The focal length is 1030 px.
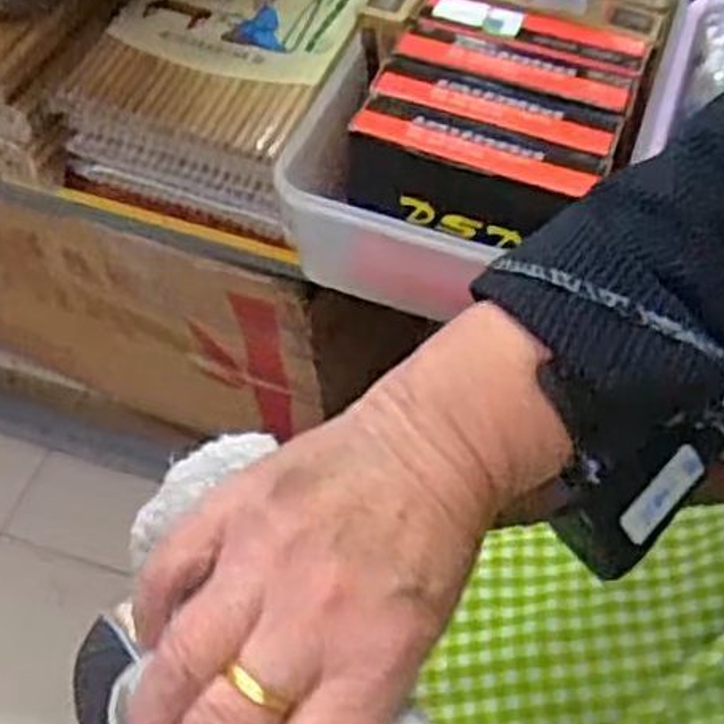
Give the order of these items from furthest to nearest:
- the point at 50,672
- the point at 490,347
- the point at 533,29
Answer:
the point at 50,672 → the point at 533,29 → the point at 490,347

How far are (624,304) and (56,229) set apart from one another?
0.630 metres

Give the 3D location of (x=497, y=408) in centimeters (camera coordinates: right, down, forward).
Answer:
(4.3, 1.4, 32.6)

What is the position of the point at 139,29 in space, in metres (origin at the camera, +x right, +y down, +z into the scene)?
(-0.131, -0.197, 0.608)

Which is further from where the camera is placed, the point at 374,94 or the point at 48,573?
the point at 48,573

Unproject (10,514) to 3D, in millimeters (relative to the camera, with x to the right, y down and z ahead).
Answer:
(-328, 141, 1026)

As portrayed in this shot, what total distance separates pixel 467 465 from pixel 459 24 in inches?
12.75

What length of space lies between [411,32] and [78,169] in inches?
8.76

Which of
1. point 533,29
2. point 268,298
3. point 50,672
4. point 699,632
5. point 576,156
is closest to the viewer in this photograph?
point 699,632

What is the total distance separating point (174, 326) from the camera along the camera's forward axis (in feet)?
2.951

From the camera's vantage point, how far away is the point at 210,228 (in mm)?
632

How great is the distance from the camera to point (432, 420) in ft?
1.070

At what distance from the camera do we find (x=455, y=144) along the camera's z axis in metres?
0.508

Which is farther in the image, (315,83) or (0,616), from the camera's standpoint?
(0,616)

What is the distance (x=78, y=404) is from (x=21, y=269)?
0.236 metres

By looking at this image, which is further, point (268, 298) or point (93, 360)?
point (93, 360)

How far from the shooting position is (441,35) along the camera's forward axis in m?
0.556

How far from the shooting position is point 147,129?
59.1cm

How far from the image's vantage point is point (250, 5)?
61.8 centimetres

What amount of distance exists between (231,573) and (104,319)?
671 mm

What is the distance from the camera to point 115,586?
98.8 centimetres

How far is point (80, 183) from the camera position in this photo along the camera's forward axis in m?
0.641

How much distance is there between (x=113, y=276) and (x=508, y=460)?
0.607 meters
